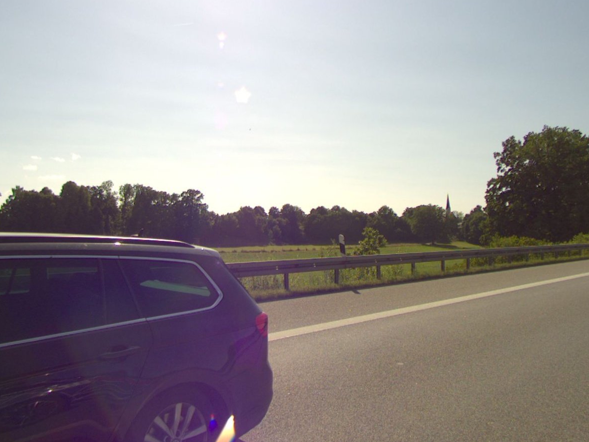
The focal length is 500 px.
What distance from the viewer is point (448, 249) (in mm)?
17216

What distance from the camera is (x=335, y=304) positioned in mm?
9637

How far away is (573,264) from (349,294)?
14644 mm

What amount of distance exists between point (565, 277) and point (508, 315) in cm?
823

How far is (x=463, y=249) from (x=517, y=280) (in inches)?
124

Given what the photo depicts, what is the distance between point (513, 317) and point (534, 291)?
4314 millimetres

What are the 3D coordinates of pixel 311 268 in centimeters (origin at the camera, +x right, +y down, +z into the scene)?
(36, 107, 1201)

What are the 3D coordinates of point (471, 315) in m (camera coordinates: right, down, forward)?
(2.93, 1.53, 8.96)

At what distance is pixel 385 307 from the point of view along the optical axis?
943 cm

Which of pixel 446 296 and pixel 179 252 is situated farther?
pixel 446 296

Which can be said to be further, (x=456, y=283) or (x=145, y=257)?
(x=456, y=283)

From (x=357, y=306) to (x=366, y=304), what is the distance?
339mm

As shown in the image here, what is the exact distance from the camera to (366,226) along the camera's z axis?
2916 cm

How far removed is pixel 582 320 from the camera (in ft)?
28.8

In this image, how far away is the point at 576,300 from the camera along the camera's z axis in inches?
434

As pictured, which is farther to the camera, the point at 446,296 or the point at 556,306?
the point at 446,296

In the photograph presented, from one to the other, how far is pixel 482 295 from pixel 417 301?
2010 millimetres

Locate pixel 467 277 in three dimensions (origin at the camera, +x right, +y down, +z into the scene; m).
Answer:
(4.99, 1.59, 15.63)

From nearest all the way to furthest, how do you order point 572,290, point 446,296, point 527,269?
point 446,296 < point 572,290 < point 527,269

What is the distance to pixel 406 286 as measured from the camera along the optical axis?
1285 cm

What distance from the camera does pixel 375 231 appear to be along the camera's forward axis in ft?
95.1

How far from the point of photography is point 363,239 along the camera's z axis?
93.8ft

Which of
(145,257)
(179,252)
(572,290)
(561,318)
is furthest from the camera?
(572,290)
